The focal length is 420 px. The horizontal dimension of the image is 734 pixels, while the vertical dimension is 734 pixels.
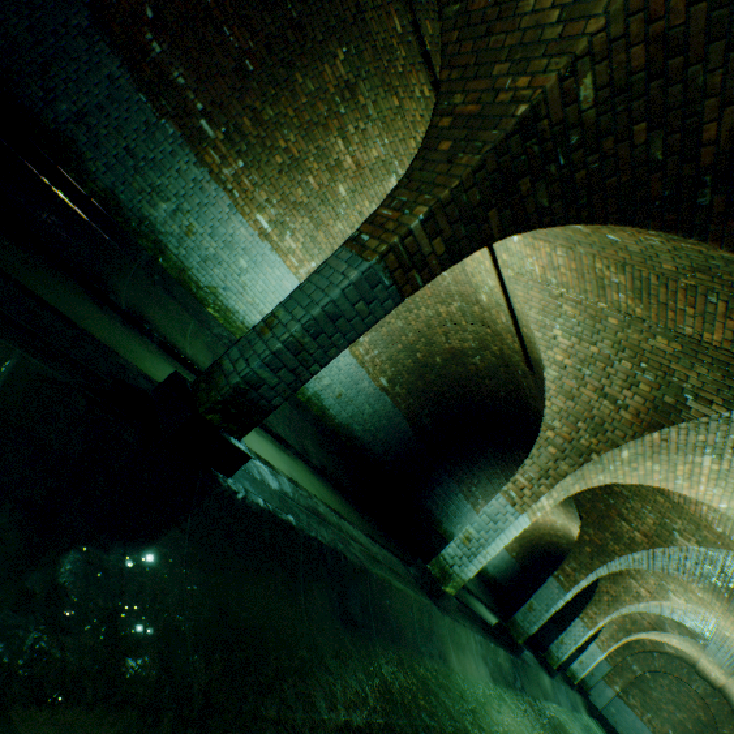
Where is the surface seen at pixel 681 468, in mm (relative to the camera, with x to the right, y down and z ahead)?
(4481, 1448, 6136)

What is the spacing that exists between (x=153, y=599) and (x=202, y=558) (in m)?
0.48

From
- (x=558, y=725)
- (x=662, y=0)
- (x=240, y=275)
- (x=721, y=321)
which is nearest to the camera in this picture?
(x=662, y=0)

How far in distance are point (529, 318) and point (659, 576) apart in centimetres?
1008

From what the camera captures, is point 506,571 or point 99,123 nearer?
point 99,123

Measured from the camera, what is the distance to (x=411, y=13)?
4.48m

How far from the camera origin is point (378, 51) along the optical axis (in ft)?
17.2

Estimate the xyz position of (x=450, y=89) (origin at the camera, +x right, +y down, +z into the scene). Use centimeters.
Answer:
(65, -218, 328)

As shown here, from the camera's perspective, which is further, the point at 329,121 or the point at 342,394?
the point at 342,394

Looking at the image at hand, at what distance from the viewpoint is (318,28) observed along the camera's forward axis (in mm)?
5490

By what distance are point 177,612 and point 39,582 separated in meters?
0.73

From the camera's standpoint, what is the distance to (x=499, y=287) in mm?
7223

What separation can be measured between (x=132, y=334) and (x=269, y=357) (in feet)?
11.4

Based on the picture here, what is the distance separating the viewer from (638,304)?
509 cm

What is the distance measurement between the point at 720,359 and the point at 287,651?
5.15 metres

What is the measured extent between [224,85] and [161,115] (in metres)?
1.02

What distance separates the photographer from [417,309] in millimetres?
9436

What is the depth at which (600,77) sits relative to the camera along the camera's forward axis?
2589 millimetres

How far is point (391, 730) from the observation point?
3320 millimetres

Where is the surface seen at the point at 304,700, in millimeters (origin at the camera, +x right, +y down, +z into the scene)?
(-380, 1999, 2502)

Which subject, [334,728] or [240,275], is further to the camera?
[240,275]

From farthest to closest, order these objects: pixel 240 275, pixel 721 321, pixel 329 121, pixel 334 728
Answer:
pixel 240 275
pixel 329 121
pixel 721 321
pixel 334 728

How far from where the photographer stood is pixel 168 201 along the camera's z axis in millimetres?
6439
